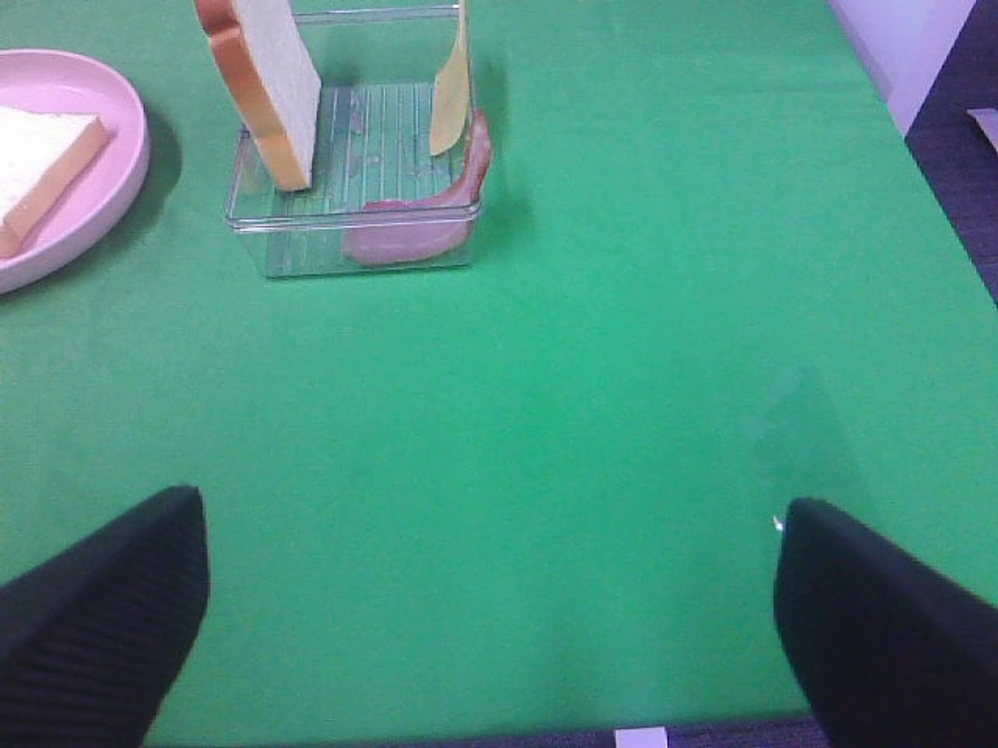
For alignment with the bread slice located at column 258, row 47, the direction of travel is left.
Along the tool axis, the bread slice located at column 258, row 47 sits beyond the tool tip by 34 centimeters.
